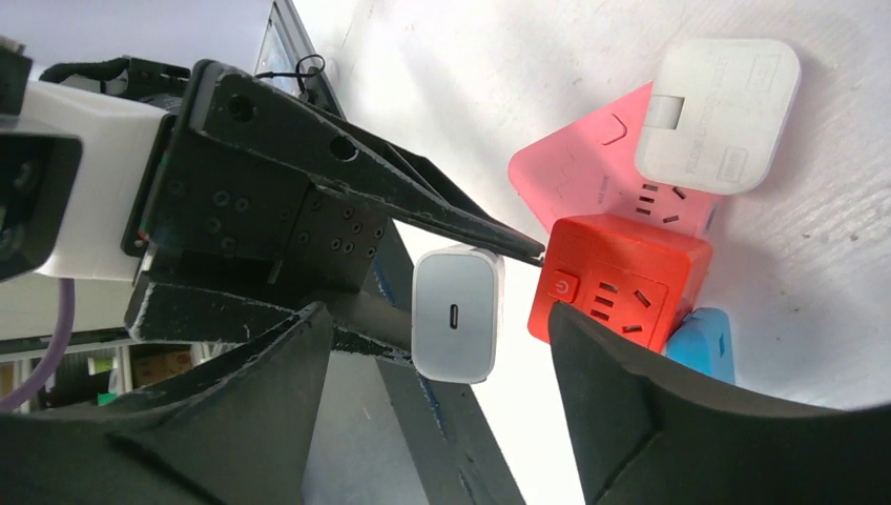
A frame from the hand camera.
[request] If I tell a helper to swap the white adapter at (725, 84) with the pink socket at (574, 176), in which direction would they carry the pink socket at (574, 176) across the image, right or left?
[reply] right
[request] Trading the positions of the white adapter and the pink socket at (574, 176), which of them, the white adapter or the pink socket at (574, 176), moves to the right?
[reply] the pink socket
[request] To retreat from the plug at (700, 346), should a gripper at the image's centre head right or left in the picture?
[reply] left
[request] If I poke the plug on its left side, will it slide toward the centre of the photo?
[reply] no
